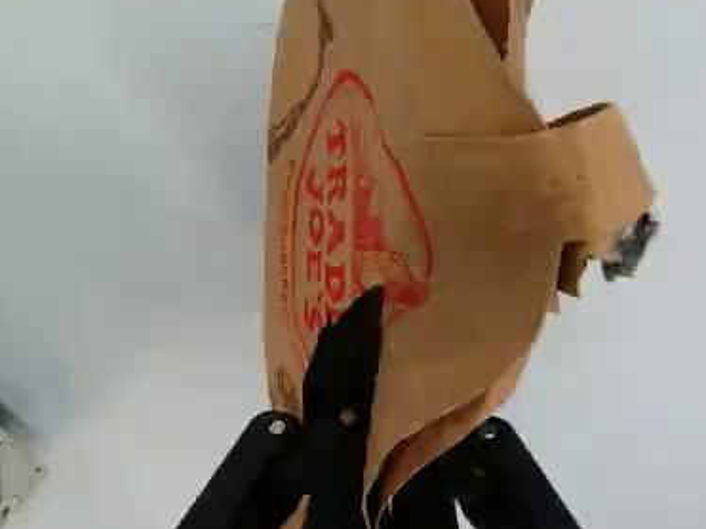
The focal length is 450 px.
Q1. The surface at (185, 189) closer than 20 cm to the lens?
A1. No

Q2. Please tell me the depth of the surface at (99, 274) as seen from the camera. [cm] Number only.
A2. 54.2

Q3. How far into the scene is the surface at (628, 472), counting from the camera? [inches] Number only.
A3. 27.5

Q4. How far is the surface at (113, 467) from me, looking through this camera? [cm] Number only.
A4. 64.8

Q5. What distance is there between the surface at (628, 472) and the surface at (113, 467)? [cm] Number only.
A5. 75.7

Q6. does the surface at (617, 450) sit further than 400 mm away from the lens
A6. Yes

